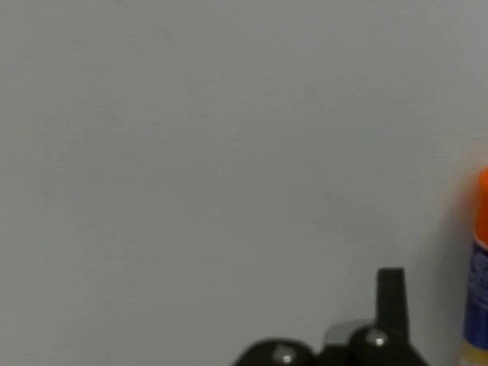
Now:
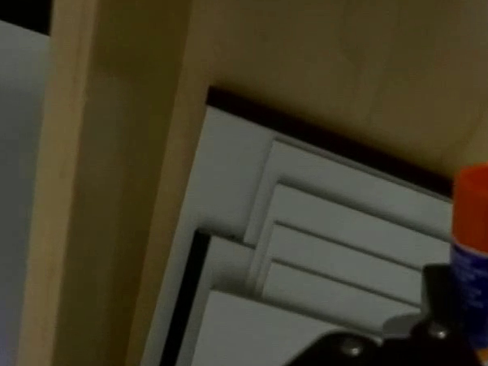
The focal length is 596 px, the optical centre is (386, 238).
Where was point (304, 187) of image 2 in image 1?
out of view
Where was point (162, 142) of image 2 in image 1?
out of view
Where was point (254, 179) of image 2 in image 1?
out of view
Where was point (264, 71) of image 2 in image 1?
out of view
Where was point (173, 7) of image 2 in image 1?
out of view
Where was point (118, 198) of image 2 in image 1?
out of view
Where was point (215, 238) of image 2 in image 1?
out of view
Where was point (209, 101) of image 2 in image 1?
out of view
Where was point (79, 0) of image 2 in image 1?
out of view
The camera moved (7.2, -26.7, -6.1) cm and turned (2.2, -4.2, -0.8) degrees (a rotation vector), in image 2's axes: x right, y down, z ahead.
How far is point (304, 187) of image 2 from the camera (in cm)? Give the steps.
In image 1: out of view, so can't triangulate
Estimated depth ≈ 26.3 cm
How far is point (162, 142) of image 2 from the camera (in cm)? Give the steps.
In image 1: out of view, so can't triangulate
Estimated depth ≈ 25.9 cm
